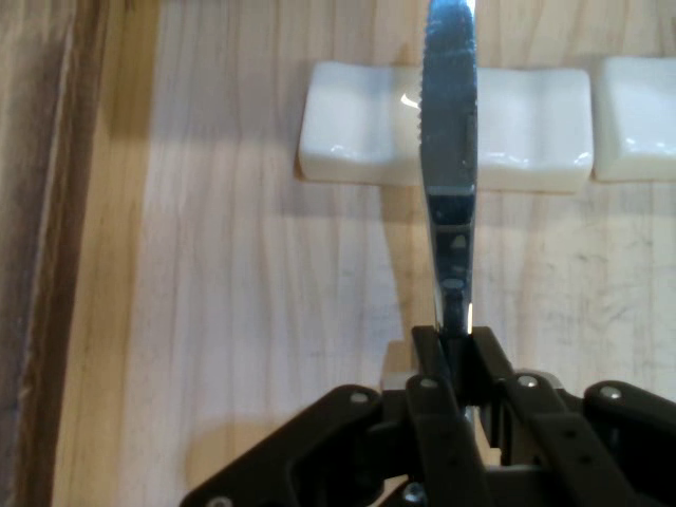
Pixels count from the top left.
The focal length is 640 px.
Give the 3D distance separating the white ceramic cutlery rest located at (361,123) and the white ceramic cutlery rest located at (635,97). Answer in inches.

3.8 in

